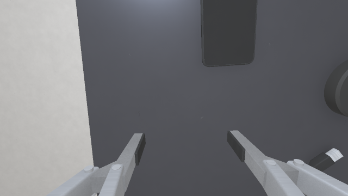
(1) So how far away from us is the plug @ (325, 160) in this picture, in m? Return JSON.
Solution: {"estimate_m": 0.244}
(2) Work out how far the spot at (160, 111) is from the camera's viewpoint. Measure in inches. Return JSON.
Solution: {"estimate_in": 9.6}
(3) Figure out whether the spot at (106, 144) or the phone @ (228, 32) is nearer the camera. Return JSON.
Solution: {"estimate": "phone @ (228, 32)"}
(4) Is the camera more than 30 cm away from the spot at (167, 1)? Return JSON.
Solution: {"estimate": false}
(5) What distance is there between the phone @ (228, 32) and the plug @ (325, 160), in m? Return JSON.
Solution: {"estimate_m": 0.254}
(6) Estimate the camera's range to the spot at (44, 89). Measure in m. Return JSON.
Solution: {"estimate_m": 1.199}
